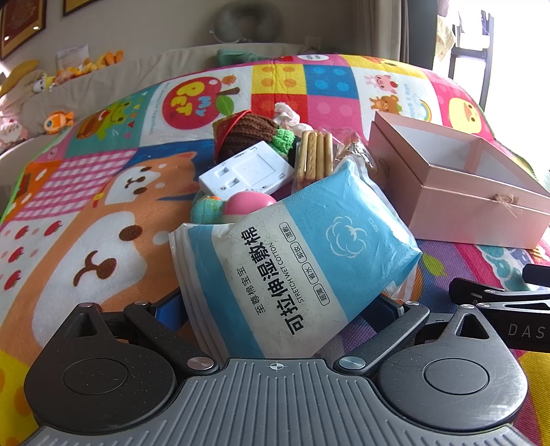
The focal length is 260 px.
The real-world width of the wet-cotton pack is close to 6.3cm.
